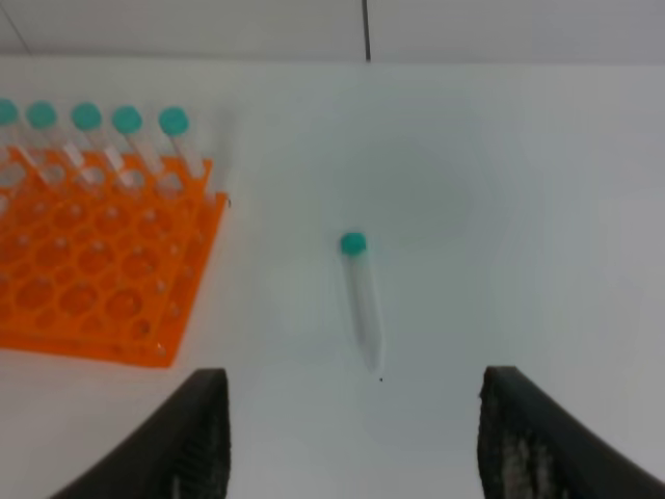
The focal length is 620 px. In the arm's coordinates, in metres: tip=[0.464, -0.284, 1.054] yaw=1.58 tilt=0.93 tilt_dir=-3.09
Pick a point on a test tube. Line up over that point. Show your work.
Test tube: pixel (361, 296)
Going straight down, the gripper lands: below the picture
Offset right in the picture ≈ 0.003 m
Offset up in the picture ≈ 0.190 m
Picture right, in the arm's axes = (cos(yaw), sin(yaw)) = (cos(1.58), sin(1.58)) = (-0.009, 1.000)
Picture up, in the arm's axes = (-sin(yaw), cos(yaw)) = (-1.000, -0.009)
Move = offset right * picture right + offset up * picture up = 0.003 * (-0.009, 1.000) + 0.190 * (-1.000, -0.009) = (-0.190, 0.001) m
Goal = tip + move = (0.464, -0.284) + (-0.190, 0.001) = (0.274, -0.283) m
Distance to move = sqrt((-0.190)^2 + 0.001^2) = 0.190 m
Already lined up (within 0.02 m)? 0.190 >= 0.02, so no
